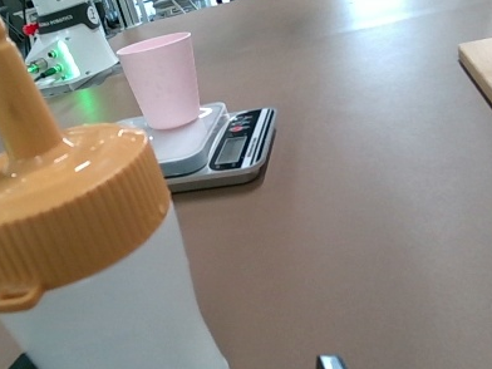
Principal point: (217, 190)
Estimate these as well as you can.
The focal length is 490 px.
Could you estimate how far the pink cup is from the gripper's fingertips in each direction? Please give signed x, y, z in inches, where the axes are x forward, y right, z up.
(11.4, -1.8, 7.0)
